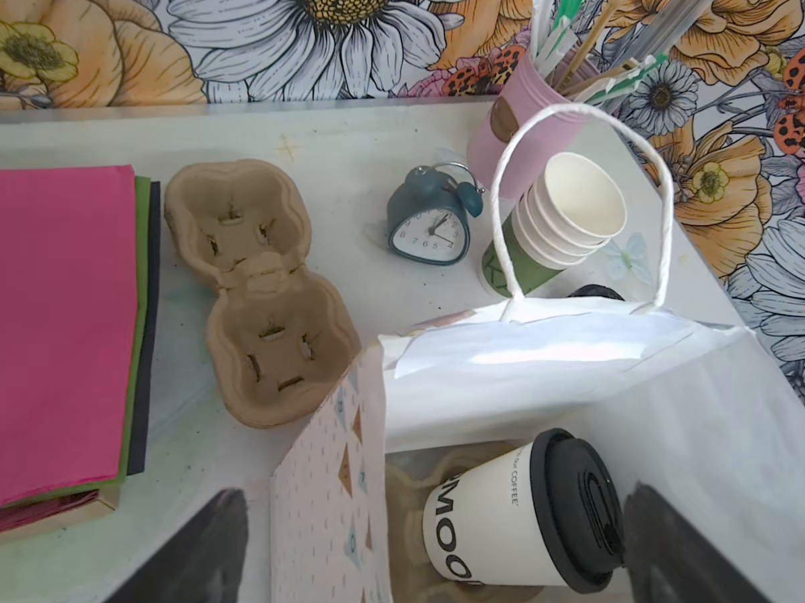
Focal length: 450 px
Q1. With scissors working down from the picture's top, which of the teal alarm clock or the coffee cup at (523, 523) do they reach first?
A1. the teal alarm clock

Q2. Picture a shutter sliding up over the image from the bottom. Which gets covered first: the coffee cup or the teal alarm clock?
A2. the coffee cup

